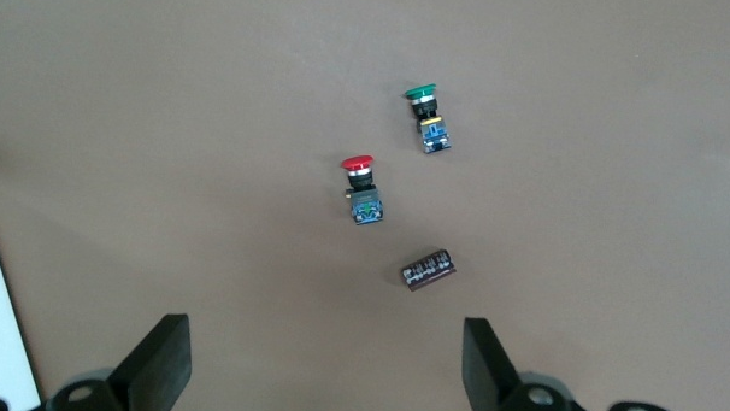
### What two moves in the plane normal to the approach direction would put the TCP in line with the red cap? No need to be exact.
9 mm right, 11 mm up

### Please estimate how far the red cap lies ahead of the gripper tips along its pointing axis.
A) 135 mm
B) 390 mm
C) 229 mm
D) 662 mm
B

